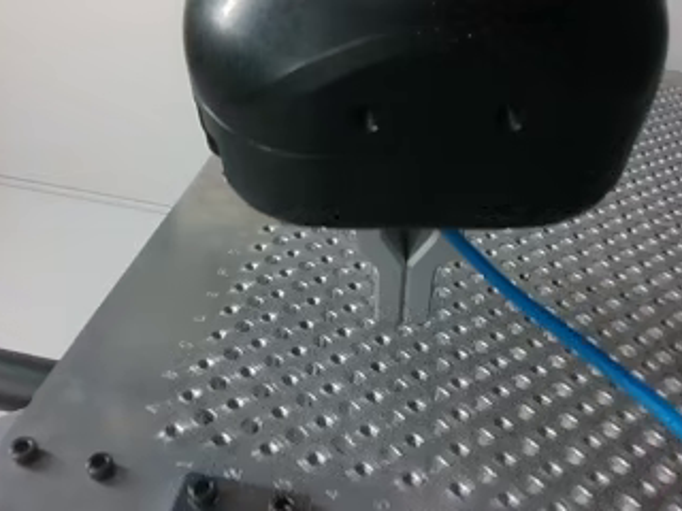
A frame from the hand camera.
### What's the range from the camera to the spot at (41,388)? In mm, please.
282 mm

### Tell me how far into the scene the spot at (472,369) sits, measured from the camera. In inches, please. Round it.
13 in

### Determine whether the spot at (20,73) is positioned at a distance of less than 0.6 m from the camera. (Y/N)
N

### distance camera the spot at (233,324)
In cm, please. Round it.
33 cm

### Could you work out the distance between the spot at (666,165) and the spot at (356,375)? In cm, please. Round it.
39 cm

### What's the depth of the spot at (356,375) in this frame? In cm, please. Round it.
31 cm

